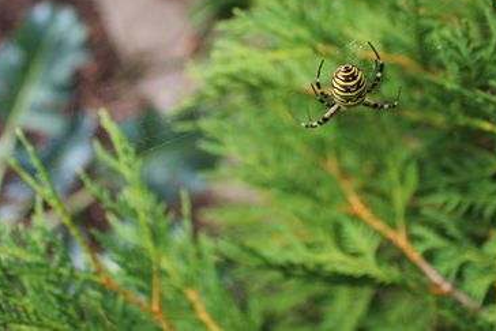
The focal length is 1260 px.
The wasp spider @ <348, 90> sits 44.4 centimetres from the camera.
